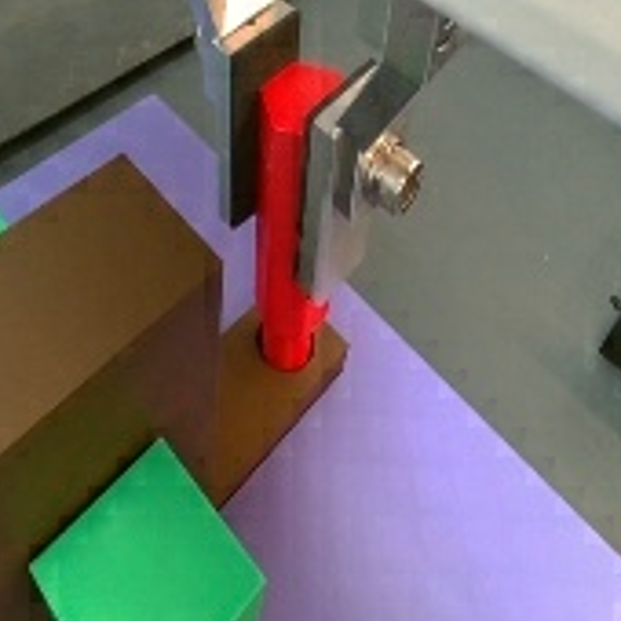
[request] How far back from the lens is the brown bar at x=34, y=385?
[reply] 8.3 cm.
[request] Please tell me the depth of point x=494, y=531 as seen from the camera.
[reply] 17.4 cm.
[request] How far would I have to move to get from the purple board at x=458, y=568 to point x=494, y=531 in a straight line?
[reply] 1.6 cm.
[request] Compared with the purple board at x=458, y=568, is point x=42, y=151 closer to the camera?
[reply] No.
